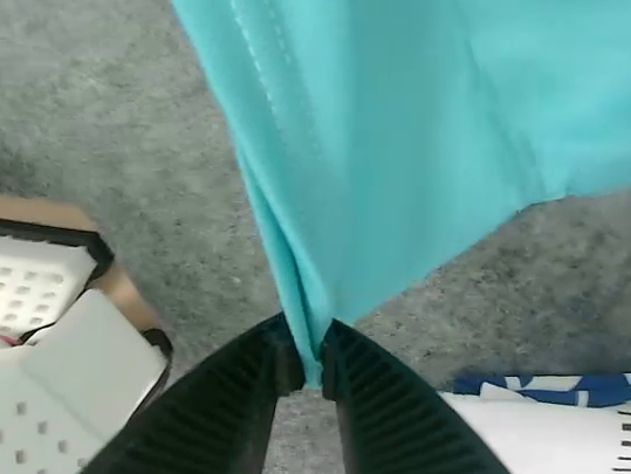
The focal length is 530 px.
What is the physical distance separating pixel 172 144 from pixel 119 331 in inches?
3.16

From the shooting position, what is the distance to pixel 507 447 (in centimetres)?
19.6

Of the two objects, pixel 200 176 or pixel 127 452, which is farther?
pixel 200 176

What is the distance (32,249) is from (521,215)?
0.191 meters

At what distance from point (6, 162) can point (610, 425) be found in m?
0.244

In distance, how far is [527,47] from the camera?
0.158 metres

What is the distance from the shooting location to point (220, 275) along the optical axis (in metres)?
0.219

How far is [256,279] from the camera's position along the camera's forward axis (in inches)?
8.58

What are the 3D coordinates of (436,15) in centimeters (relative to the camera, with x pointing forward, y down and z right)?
(15.3, -6.5, 3.5)

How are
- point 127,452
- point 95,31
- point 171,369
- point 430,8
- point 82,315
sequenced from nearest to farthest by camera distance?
point 127,452 < point 430,8 < point 95,31 < point 82,315 < point 171,369

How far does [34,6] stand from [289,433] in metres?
0.207

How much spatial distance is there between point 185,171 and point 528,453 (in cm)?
16.7

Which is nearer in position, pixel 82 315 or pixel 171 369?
pixel 82 315

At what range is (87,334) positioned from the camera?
20.5cm

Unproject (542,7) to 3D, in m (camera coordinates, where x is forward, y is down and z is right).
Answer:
(0.152, -0.067, 0.066)

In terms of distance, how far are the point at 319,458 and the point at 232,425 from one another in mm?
189

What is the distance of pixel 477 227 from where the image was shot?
18.2 cm

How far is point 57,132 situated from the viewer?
202 mm

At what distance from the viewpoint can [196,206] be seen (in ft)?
0.678

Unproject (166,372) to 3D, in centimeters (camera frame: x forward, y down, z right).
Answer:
(23.8, 6.0, -6.6)

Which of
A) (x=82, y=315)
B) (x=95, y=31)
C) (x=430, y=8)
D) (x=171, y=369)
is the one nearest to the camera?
(x=430, y=8)

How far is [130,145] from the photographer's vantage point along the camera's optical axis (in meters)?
0.200

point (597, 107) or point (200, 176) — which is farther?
point (200, 176)
